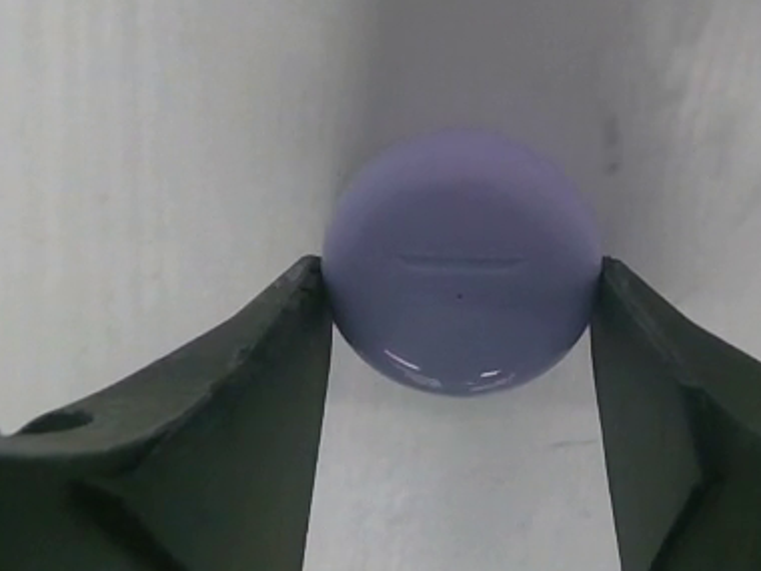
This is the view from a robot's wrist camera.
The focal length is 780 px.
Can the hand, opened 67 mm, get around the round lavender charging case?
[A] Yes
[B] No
[A] Yes
